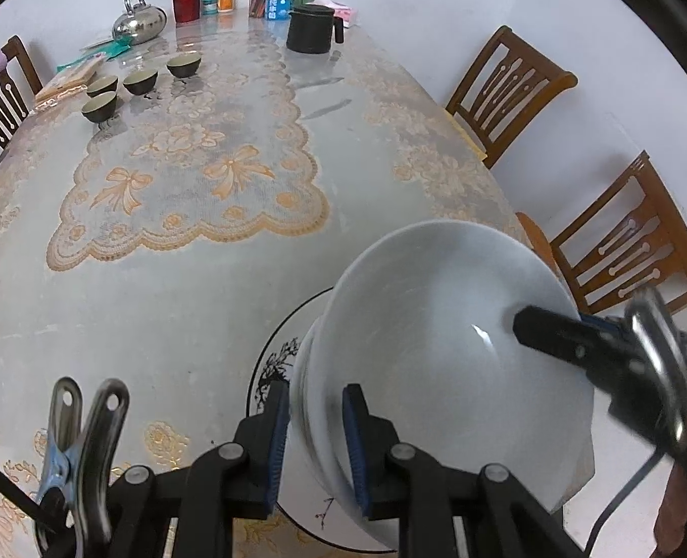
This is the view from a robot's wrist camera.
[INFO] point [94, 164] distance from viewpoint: 27 centimetres
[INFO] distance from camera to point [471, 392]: 14 centimetres
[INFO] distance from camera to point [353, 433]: 9 centimetres
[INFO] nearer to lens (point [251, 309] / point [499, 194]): point [251, 309]
